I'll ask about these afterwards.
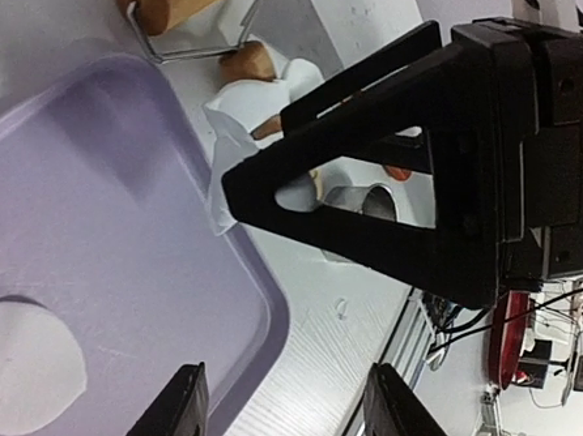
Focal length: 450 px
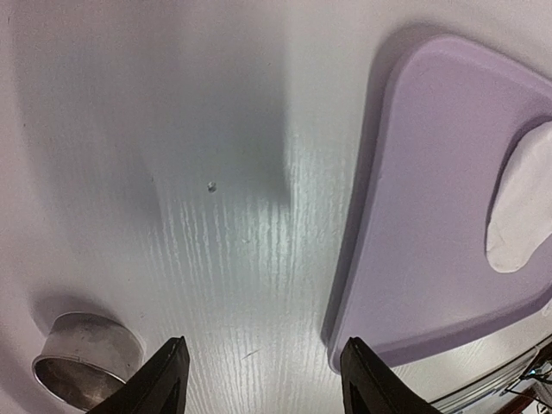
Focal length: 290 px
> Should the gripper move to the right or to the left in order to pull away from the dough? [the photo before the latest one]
Right
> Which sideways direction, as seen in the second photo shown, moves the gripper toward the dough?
Right
